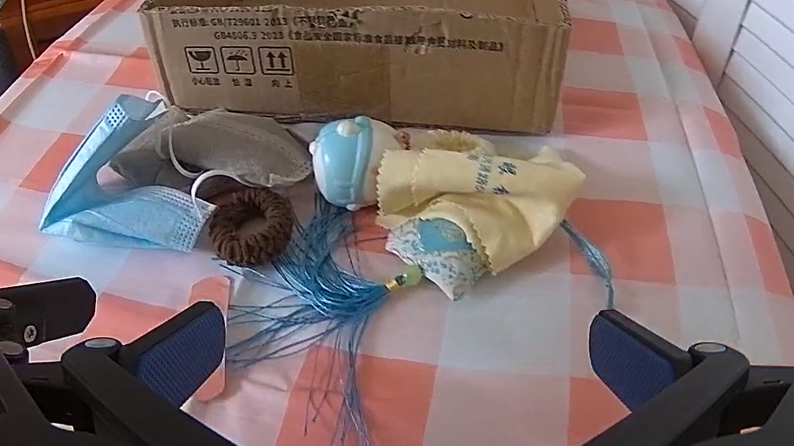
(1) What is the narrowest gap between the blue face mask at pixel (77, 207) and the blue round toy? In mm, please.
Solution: roughly 54 millimeters
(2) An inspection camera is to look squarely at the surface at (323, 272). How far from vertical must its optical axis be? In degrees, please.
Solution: roughly 6 deg
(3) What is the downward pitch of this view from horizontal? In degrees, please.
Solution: roughly 47 deg
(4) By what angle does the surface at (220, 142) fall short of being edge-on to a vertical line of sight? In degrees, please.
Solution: roughly 86 deg
